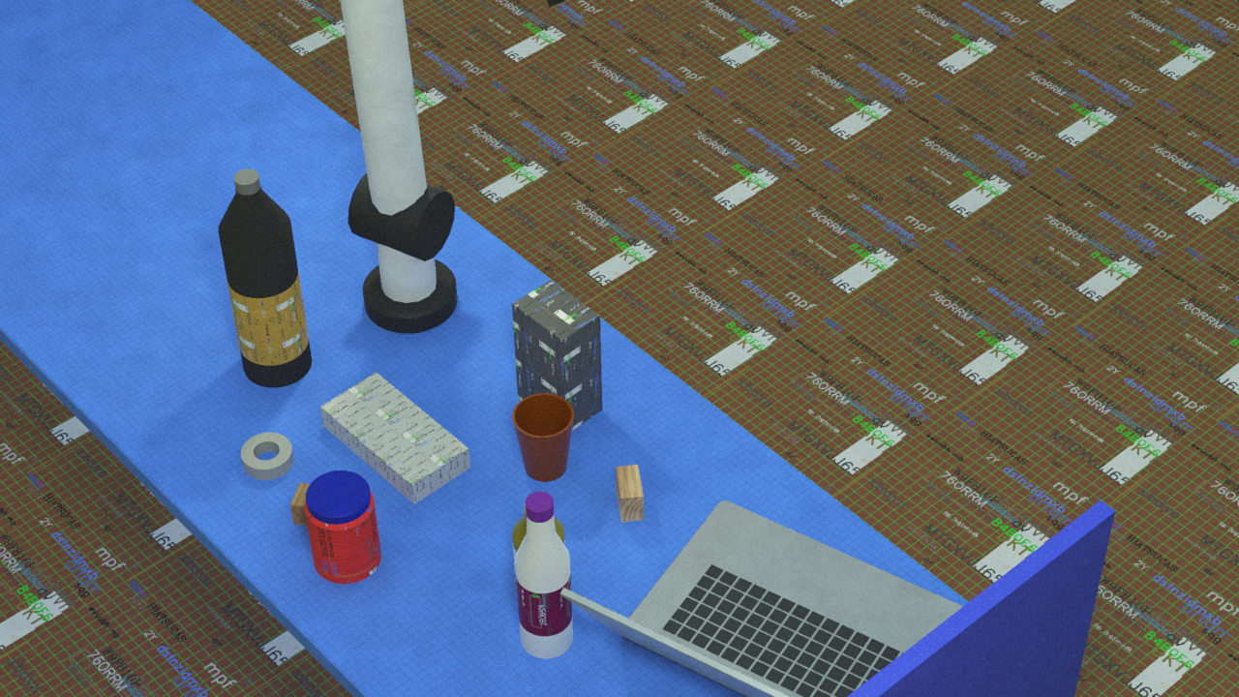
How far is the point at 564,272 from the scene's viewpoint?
13.268ft

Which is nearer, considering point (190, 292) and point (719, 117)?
point (190, 292)

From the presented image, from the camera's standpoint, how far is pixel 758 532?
2575 millimetres

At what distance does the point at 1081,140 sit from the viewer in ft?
14.124

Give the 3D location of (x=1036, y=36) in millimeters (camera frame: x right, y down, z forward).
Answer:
(870, -652, 4555)

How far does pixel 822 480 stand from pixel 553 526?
1388mm

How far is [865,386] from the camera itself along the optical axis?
12.538 feet

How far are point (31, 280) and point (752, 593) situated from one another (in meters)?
1.095

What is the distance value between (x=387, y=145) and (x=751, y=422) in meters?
1.283

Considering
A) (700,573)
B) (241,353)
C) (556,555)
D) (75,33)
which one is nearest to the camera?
(556,555)

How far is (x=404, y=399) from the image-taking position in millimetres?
2707

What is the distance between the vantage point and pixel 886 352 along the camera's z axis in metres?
3.882

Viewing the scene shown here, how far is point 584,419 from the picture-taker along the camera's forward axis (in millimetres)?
2720

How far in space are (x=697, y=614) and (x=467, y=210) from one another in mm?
1820

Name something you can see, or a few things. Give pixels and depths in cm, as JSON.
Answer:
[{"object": "cup", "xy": [544, 435], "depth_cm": 267.1}]

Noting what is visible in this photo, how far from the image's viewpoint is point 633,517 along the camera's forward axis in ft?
8.533

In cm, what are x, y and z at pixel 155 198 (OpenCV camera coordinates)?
(-64.7, -20.9, 304.3)

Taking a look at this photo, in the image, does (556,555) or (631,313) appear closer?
(556,555)
